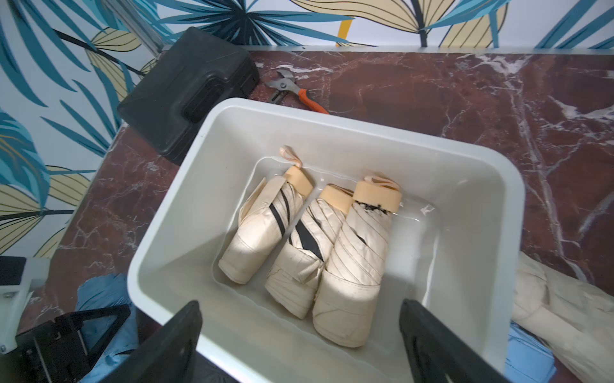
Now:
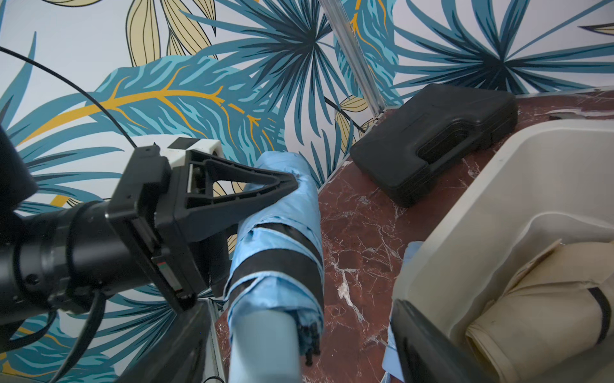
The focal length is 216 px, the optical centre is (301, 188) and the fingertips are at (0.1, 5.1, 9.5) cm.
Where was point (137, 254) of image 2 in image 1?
out of view
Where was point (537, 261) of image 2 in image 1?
[252, 197]
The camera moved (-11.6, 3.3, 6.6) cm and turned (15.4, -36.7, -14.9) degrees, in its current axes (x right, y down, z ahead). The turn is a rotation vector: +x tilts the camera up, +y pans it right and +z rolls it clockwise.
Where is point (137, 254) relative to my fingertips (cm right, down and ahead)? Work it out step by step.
Match in image 1: out of view, so can't triangulate
Depth by eye: about 11.8 cm
Right of the camera: about -9.0 cm
Down from the camera: about 3.4 cm
From the fingertips = (right, down, depth) - fingertips = (-9.0, 3.4, 11.8) - (0.1, 5.1, 9.5) = (-9.1, -1.7, 2.3) cm
Between the fingers? no
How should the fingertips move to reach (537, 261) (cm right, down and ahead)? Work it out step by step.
Match in image 1: (252, 197)
Lens distortion: small
Without the rotation = (252, 197) rotated by (-15.4, 36.7, 14.9) degrees = (388, 267)
Parallax in x = 388 - 537 = -149 px
Pixels from centre = 388 - 301 = 87 px
Depth = (focal length * move right - pixels from centre * move ahead) / parallax = (216 * (-11.6) - 87 * 6.6) / (-149) = (-2505.6 - 574.2) / (-149) = -3079.8 / (-149) = 20.7 cm
Right of the camera: about 22.7 cm
Down from the camera: about 6.6 cm
From the fingertips = (right, down, depth) - fingertips = (22.7, 6.6, 20.7) - (0.1, 5.1, 9.5) = (22.6, 1.5, 11.2) cm
Between the fingers? no
